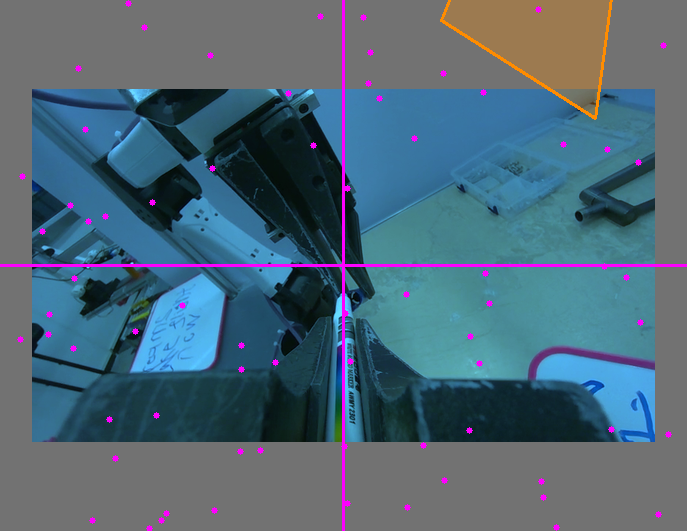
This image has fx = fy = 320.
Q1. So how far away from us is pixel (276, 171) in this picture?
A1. 19.4 centimeters

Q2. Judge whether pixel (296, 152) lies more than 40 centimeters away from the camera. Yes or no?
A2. No

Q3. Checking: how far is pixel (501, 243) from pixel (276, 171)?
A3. 49.4 centimeters

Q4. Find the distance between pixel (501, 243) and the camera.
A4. 57.1 centimeters

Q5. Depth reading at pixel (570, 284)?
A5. 46.1 centimeters

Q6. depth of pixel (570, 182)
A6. 58.4 centimeters

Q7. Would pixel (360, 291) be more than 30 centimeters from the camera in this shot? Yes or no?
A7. No

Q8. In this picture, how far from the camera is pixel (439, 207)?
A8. 72.1 centimeters

